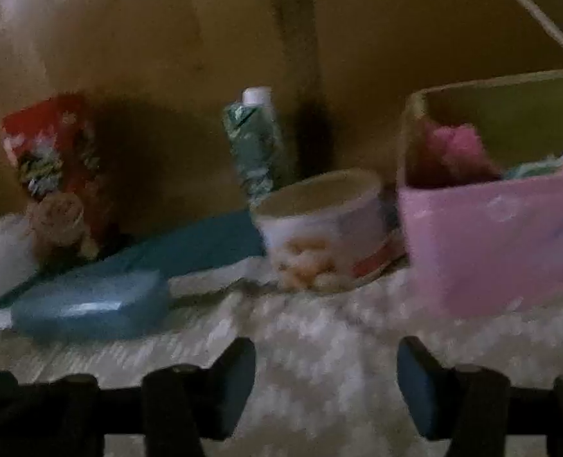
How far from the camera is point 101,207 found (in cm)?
50.7

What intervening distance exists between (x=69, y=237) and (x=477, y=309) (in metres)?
0.424

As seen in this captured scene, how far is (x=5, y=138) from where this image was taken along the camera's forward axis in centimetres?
45.6

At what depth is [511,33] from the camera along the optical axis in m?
0.437

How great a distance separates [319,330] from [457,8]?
384mm

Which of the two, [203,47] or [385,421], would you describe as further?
[203,47]

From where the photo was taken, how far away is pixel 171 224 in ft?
1.919

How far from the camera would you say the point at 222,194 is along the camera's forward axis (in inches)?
22.25

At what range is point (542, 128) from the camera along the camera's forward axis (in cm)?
42.9

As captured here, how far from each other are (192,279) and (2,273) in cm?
25.3

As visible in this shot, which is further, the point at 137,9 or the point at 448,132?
the point at 137,9

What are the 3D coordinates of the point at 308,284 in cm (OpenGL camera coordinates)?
(1.6, -3.3, -28.5)

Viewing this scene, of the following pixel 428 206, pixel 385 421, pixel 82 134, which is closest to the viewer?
pixel 385 421

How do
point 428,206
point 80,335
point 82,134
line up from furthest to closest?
point 82,134
point 80,335
point 428,206

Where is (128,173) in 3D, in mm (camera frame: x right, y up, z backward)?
(-189, 67, -570)

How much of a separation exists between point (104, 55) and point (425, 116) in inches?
14.71

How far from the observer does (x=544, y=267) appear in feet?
0.651

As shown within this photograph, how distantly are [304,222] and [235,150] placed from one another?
9.45 inches

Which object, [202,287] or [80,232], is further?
[80,232]

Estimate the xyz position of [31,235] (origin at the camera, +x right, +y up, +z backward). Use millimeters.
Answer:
(-291, -8, -503)

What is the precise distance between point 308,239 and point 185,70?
1.097 feet

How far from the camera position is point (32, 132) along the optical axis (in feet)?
1.485

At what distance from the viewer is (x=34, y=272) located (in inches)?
19.79
